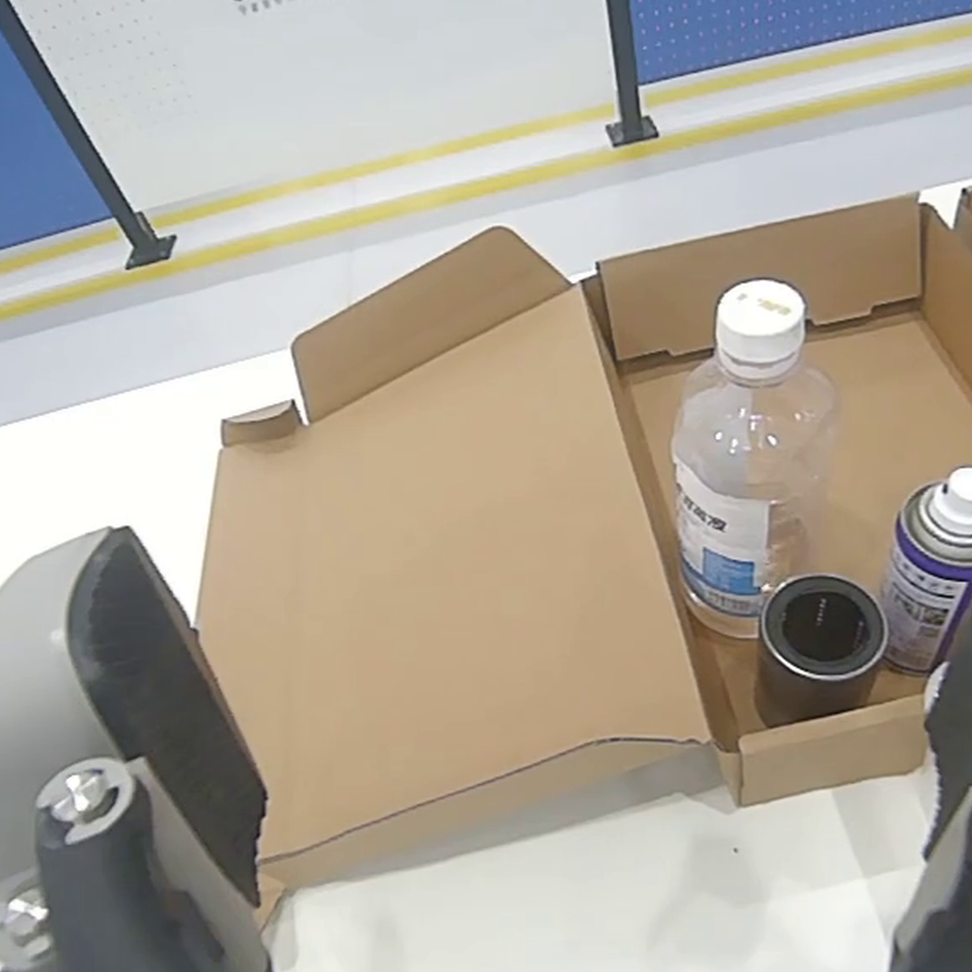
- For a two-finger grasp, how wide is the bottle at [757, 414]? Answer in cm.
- I'd put it at 6.1cm.
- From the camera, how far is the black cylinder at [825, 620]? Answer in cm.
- 34.1cm or so.
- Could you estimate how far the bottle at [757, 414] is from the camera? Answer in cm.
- Maybe 29.8cm.
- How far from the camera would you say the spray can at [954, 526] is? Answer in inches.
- Looks like 12.2in.
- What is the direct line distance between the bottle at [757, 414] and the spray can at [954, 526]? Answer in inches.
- Around 3.5in, point to point.
